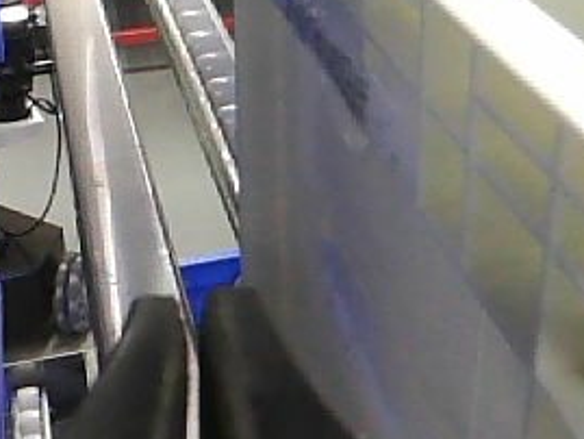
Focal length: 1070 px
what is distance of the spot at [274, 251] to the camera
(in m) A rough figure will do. 0.40
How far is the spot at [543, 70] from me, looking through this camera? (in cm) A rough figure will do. 17
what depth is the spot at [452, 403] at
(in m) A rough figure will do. 0.24
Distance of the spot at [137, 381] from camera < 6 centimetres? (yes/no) No.
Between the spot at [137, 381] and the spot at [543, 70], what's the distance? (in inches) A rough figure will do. 4
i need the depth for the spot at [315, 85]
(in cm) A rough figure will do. 29
